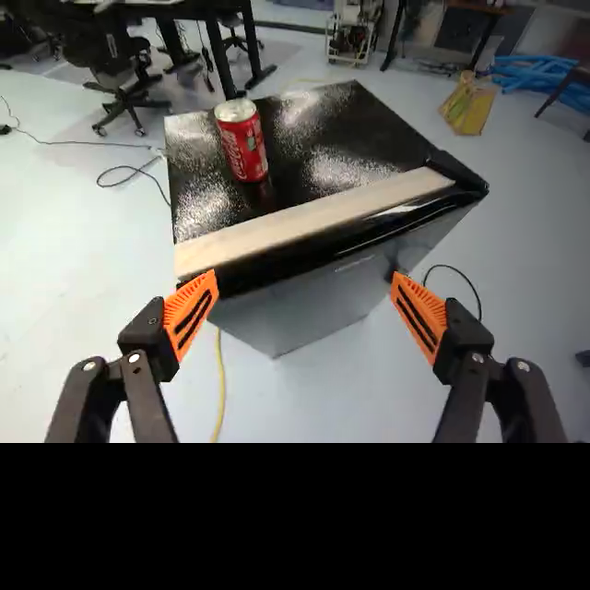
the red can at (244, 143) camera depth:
30 cm.
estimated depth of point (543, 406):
8 cm.
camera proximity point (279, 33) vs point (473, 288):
Point (473, 288).
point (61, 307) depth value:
100 cm.
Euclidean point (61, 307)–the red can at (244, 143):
135 cm.
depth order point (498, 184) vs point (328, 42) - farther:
Point (328, 42).
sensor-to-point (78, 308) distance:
100 cm.
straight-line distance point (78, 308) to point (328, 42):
342 cm.
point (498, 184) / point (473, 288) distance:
87 cm.
